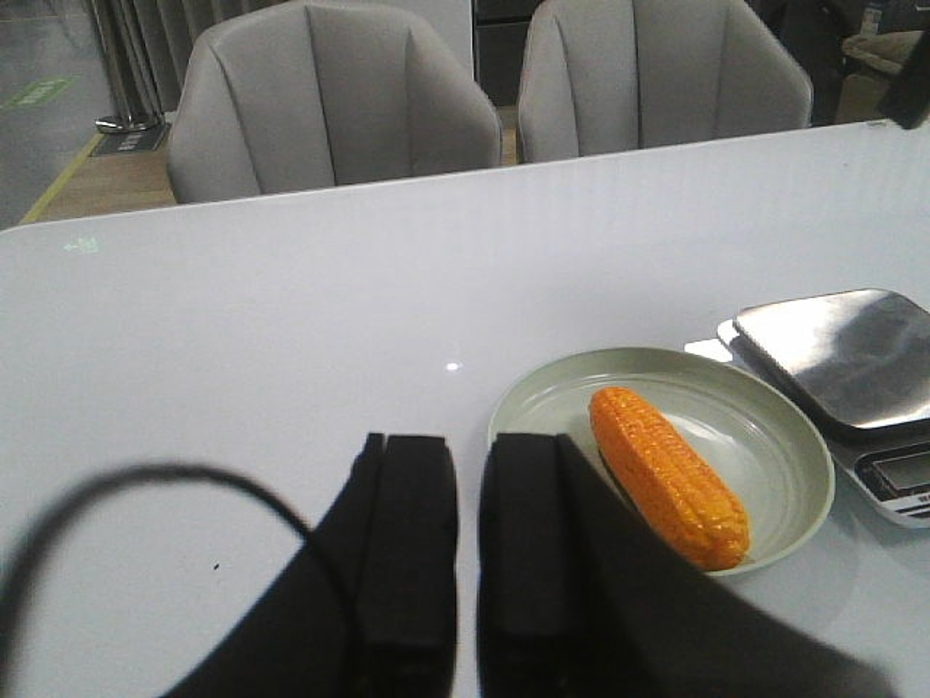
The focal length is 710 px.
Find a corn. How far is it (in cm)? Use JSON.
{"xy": [676, 490], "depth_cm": 37.5}
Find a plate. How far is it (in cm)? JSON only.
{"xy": [747, 429], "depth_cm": 45.9}
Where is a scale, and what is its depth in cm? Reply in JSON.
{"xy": [847, 352], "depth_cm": 47.7}
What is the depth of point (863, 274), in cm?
63.9
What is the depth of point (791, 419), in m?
0.442
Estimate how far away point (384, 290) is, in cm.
67.0
